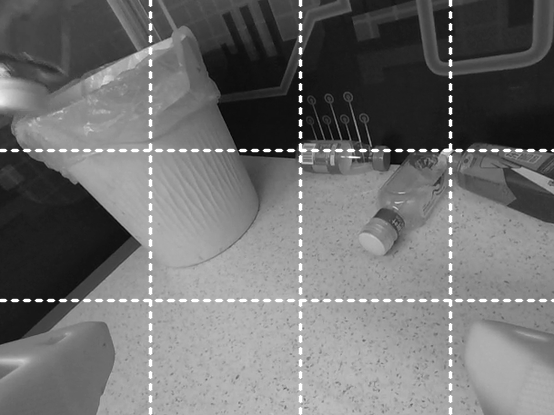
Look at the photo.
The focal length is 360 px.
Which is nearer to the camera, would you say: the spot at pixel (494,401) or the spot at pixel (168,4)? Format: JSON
{"result": "spot at pixel (494,401)"}
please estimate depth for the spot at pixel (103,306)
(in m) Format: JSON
{"result_m": 0.603}
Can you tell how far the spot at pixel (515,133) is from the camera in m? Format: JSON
{"result_m": 0.447}
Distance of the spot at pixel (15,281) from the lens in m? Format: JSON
{"result_m": 0.637}
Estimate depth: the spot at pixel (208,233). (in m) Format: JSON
{"result_m": 0.558}
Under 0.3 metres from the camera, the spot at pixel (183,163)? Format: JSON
{"result": false}
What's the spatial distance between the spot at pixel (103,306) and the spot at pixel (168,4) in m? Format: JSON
{"result_m": 0.556}
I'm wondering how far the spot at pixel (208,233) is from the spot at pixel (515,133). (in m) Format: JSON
{"result_m": 0.448}
